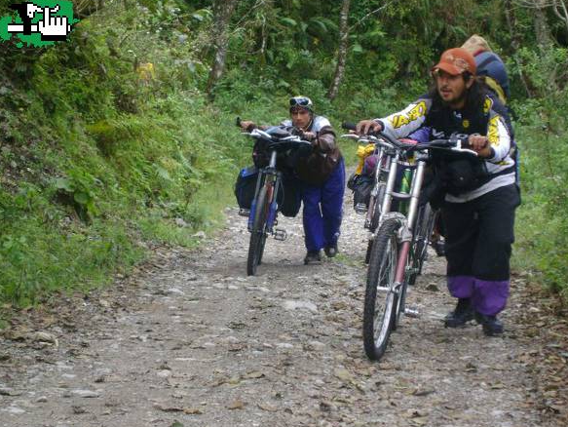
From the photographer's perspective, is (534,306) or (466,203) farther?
(534,306)

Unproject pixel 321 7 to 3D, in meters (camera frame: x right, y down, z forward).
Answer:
(1.19, -6.46, 28.43)

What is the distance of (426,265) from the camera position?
10762mm

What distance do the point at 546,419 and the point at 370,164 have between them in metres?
6.10

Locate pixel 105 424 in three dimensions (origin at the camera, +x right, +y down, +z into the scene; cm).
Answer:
(-92, 109, 469)

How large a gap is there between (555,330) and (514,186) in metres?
1.28

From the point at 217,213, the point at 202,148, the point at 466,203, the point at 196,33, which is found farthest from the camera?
the point at 196,33

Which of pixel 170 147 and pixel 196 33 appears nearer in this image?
pixel 170 147

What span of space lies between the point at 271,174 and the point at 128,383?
14.2ft

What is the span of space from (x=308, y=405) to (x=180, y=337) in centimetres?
173

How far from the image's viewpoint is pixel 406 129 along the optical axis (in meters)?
6.56

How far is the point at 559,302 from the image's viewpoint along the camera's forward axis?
789cm

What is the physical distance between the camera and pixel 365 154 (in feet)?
36.4

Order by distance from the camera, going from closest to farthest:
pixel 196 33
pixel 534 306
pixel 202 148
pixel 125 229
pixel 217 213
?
1. pixel 534 306
2. pixel 125 229
3. pixel 217 213
4. pixel 202 148
5. pixel 196 33

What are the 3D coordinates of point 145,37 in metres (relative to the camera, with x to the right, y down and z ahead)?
(-2.04, -2.59, 13.38)

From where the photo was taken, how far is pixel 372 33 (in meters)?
28.0

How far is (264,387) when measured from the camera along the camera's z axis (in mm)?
5424

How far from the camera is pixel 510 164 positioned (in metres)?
6.66

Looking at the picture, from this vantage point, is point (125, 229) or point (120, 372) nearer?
point (120, 372)

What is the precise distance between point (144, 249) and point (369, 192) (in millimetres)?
2836

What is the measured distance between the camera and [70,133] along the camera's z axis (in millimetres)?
10632

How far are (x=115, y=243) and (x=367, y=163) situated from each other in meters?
3.38

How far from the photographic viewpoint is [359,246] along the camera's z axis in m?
12.4
